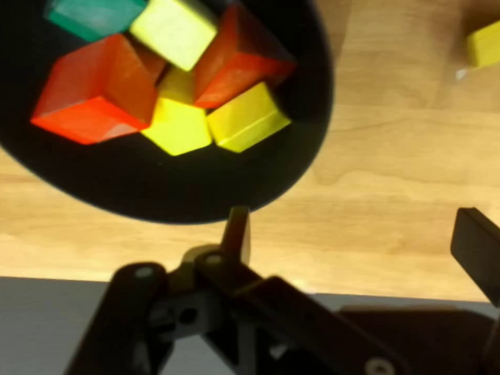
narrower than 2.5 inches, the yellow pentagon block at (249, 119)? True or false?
True
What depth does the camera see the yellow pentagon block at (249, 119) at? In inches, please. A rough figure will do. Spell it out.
Eight inches
